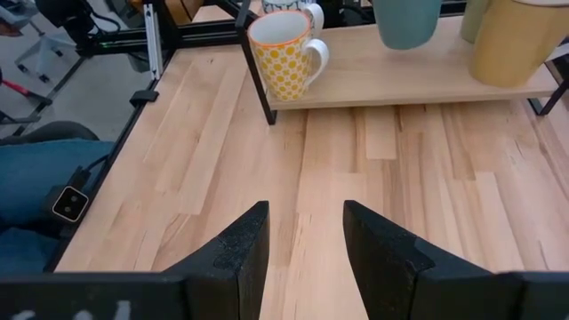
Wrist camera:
Q1. Is it wrong to say the teal mug near <405, 17> isn't to the left of the white handle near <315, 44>?
A1. no

Q2. Making a two-panel strip of the teal mug near <405, 17> and the white handle arranged as they are in the photo, which panel goes on the right, the white handle or the teal mug near <405, 17>?
A2. the teal mug

